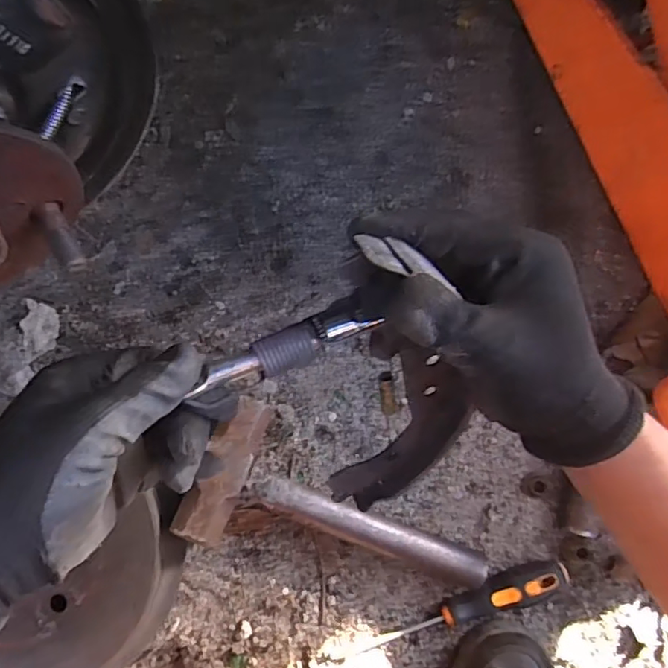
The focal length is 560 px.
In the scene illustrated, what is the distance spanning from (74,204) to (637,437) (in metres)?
0.286

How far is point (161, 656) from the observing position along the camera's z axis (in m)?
0.468

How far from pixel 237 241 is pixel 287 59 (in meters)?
0.187

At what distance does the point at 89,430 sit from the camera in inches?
8.47

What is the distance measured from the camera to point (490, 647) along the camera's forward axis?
0.470 meters

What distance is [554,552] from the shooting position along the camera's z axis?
0.514 m

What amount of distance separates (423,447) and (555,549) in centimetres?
26.5

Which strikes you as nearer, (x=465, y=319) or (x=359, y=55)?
(x=465, y=319)

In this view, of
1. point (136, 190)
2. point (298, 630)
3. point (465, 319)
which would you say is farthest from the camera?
point (136, 190)

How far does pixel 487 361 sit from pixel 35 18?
230mm

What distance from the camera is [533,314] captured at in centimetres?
25.4

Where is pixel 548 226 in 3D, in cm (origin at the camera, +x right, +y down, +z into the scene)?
(20.4, -10.1, 56.3)

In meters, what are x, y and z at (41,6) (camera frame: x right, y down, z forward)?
(-0.114, -0.127, 0.221)

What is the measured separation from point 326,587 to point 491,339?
339mm

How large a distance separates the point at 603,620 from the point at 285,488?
0.311m

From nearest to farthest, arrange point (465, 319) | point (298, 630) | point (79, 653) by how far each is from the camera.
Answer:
point (465, 319)
point (79, 653)
point (298, 630)

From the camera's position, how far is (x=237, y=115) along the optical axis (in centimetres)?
55.1

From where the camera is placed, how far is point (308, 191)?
1.788 ft

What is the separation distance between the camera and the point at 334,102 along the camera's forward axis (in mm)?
559

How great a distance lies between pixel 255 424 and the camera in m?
0.470

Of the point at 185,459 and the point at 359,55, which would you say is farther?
the point at 359,55

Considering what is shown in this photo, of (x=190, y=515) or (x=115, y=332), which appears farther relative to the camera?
(x=115, y=332)

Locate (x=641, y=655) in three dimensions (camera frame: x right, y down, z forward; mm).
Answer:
(271, 285, 501)
